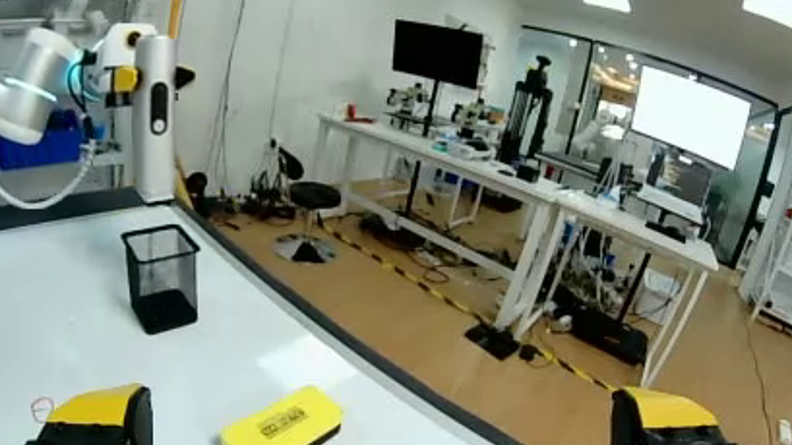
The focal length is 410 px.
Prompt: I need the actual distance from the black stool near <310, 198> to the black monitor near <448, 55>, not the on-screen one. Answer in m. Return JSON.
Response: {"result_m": 1.22}

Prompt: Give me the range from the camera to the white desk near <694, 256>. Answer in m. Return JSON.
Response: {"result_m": 1.31}

